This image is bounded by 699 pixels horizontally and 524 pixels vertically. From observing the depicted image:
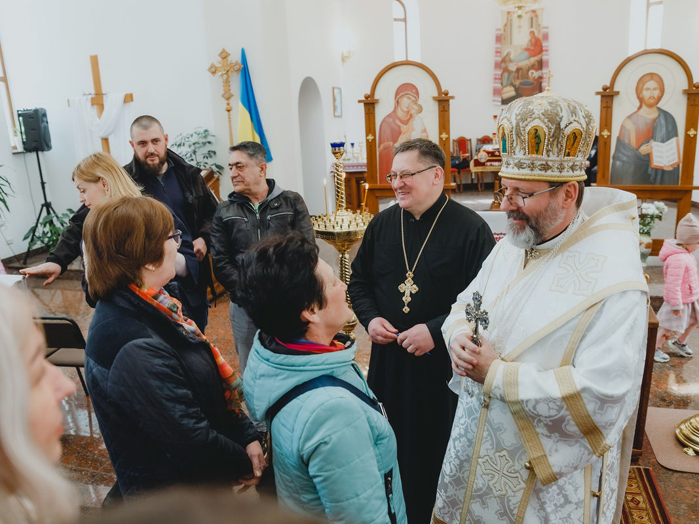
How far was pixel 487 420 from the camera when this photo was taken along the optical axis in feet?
5.85

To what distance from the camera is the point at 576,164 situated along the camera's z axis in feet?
5.60

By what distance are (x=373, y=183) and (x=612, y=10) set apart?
389 inches

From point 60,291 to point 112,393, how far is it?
6.07 meters

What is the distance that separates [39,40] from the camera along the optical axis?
27.7ft

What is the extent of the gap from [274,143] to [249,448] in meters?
6.71

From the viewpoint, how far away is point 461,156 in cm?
1353

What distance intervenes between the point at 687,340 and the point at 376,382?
350 centimetres

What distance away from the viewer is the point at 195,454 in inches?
64.4

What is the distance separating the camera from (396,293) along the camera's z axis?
2587mm

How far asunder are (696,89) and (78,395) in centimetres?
744

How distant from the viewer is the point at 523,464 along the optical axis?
170cm

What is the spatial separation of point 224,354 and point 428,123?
164 inches

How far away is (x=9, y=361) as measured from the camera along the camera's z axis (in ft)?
1.95

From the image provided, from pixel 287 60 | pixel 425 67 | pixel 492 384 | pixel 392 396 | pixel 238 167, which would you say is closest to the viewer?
pixel 492 384

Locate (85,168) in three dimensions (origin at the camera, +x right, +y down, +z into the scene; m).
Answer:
(-1.37, -0.48, 2.82)

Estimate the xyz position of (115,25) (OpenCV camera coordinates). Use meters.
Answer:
(-3.38, -3.42, 7.86)

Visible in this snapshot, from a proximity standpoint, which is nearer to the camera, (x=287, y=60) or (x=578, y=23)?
(x=287, y=60)

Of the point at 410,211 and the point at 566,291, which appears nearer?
the point at 566,291

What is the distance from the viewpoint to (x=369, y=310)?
2629 millimetres

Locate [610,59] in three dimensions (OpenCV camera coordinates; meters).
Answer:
(6.58, -5.08, 13.40)

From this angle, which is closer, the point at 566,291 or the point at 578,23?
the point at 566,291

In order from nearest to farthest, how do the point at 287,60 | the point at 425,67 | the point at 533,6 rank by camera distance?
the point at 425,67, the point at 287,60, the point at 533,6
